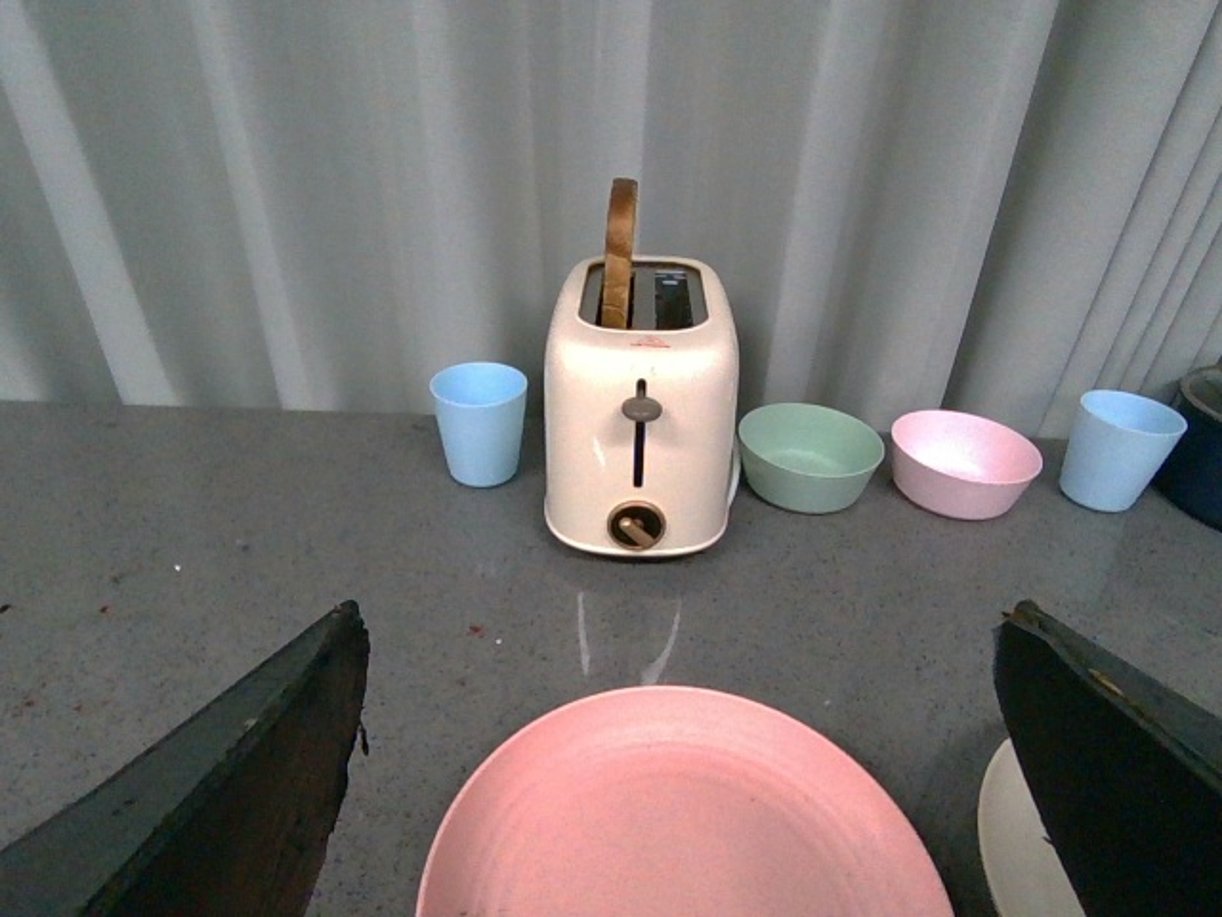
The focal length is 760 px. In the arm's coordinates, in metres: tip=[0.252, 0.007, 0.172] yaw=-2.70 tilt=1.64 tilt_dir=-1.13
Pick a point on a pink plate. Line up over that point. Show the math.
Pink plate: at (676, 822)
Where the gripper would land: below the image
Offset right in the image ≈ 0.032 m
Offset up in the image ≈ 0.186 m
Image right, in the arm's axes = (cos(yaw), sin(yaw)) = (cos(-2.70), sin(-2.70)) = (-0.904, -0.427)
Image up, in the arm's axes = (-sin(yaw), cos(yaw)) = (0.427, -0.904)
Move = offset right × image right + offset up × image up = 0.032 × (-0.904, -0.427) + 0.186 × (0.427, -0.904) = (0.050, -0.182) m
Target = tip + move = (0.252, 0.007) + (0.050, -0.182) = (0.302, -0.175) m
Distance to move = √(0.050² + (-0.182)²) = 0.189 m
Lined up before the move (within 0.02 m)? 0.189 ≥ 0.02, so no
